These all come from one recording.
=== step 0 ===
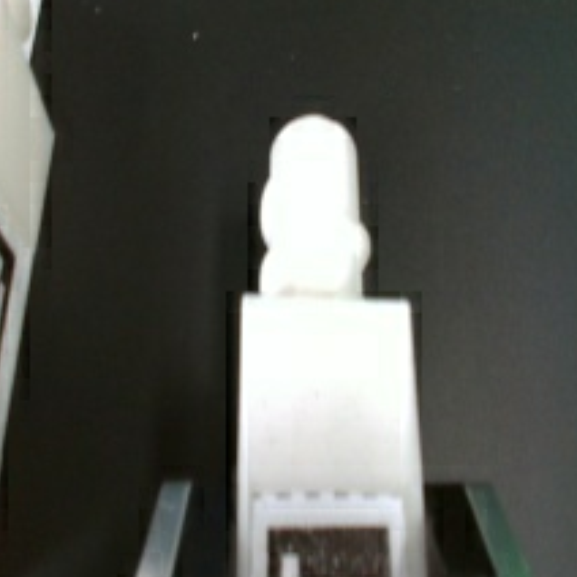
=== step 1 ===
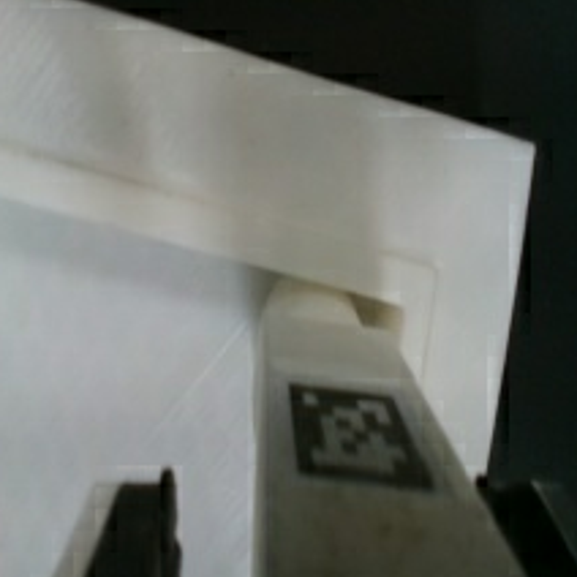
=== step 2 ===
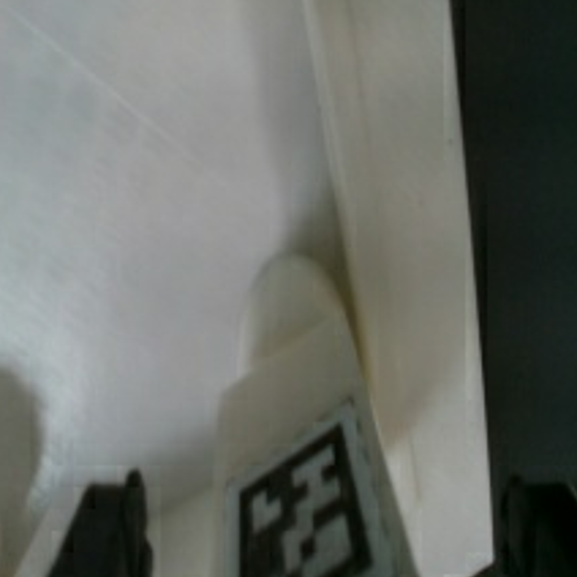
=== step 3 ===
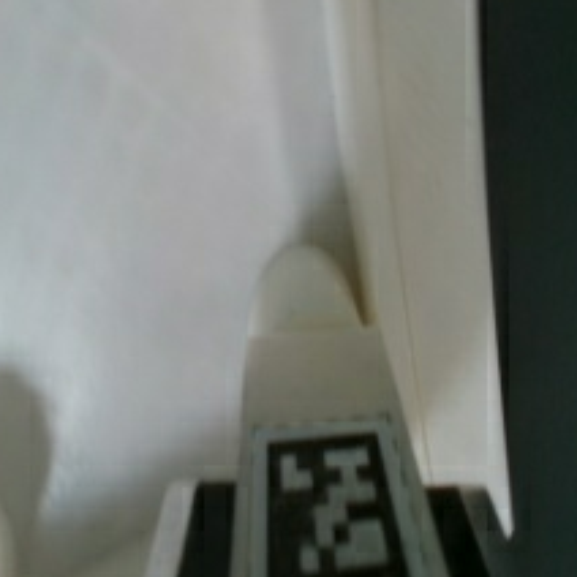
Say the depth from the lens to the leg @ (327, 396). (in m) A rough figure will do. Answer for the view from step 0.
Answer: roughly 0.06 metres
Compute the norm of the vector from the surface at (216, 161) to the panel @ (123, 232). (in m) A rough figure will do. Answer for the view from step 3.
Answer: roughly 0.03 metres
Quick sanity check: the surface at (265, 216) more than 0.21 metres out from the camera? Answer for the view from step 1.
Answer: no
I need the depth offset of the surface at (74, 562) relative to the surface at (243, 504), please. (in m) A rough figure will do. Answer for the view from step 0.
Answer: roughly 0.03 metres
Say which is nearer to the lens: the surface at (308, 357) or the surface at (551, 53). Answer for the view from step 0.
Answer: the surface at (308, 357)
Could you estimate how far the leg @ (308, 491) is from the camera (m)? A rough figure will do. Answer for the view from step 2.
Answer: roughly 0.07 metres
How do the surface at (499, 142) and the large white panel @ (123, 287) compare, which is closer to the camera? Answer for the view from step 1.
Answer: the surface at (499, 142)
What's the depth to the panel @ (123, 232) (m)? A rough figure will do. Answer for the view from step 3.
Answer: roughly 0.12 metres
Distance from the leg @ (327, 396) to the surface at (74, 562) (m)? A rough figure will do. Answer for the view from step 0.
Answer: roughly 0.06 metres
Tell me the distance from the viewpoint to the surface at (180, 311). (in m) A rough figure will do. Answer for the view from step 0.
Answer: roughly 0.10 metres
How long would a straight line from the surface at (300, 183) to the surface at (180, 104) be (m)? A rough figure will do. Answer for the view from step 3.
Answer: roughly 0.03 metres
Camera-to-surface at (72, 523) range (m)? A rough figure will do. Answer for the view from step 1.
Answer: roughly 0.14 metres
